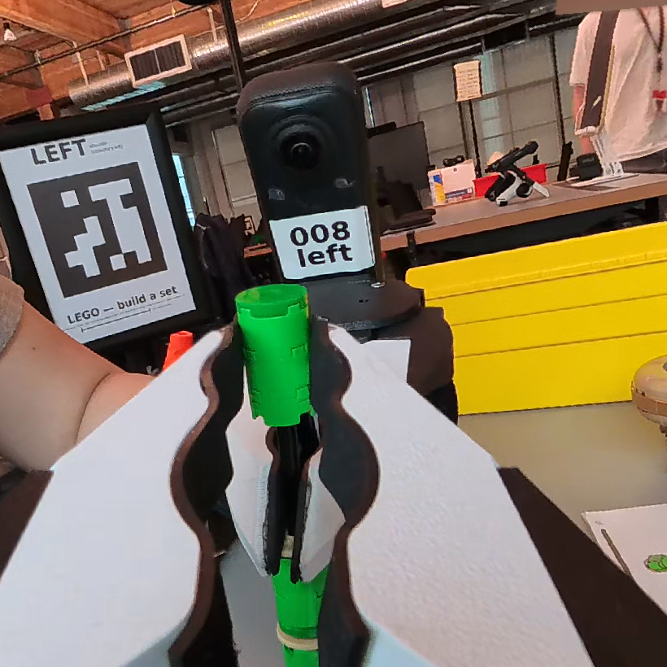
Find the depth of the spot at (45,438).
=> ~42.2 cm.
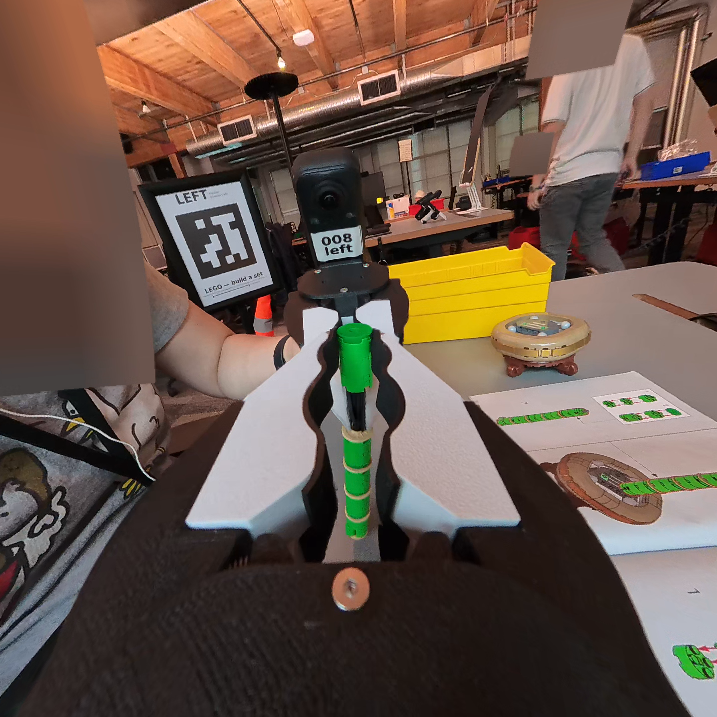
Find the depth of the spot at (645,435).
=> ~26.7 cm.
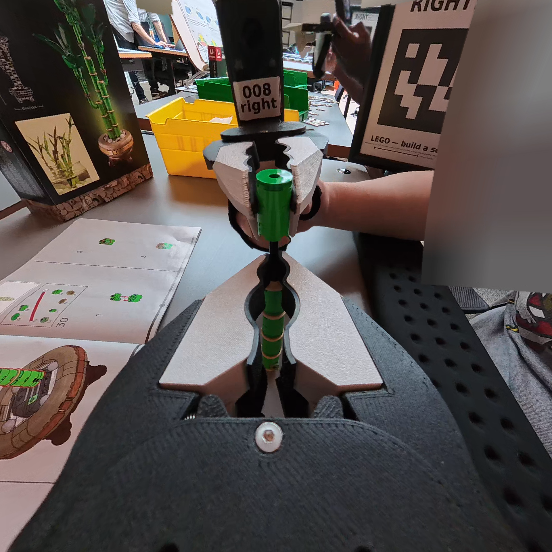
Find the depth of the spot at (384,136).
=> ~53.9 cm.
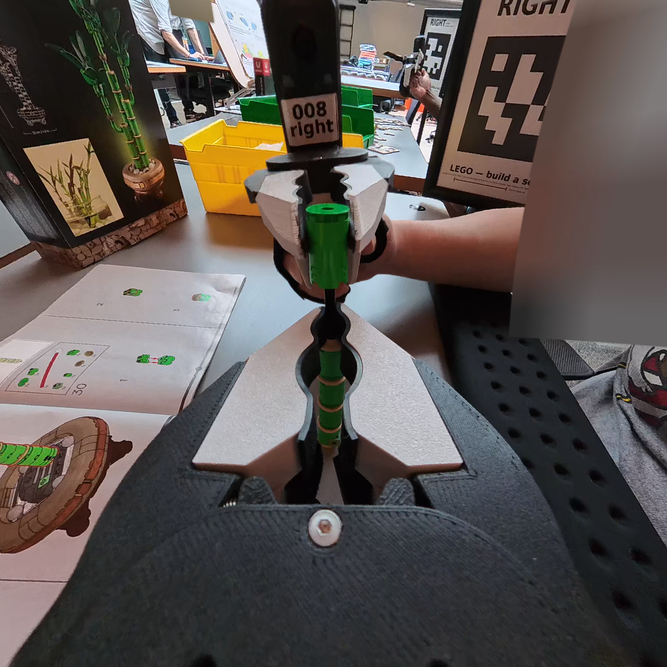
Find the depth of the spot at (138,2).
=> ~300.9 cm.
